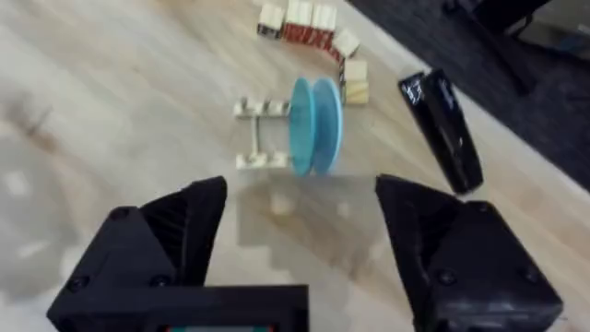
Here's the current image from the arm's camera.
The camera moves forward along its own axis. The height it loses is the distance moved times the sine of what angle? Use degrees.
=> 82 deg
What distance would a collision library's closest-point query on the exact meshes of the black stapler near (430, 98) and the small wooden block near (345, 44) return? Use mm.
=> 77 mm
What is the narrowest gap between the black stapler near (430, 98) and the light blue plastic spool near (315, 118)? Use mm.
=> 129 mm
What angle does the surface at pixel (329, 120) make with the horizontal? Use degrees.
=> 75 deg
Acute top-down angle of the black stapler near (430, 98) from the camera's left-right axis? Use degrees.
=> 62 deg
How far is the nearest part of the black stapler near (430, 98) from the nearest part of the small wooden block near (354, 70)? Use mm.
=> 53 mm
